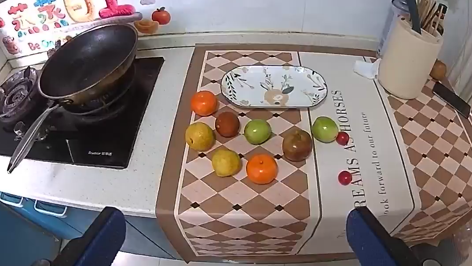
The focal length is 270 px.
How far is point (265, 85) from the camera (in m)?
0.713
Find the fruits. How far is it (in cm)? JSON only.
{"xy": [257, 131], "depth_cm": 57.3}
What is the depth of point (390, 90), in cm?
68.3
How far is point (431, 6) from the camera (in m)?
0.511
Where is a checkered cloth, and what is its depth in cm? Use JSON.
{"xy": [246, 209], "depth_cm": 50.6}
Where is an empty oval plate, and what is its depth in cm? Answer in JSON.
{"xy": [314, 88], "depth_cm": 69.2}
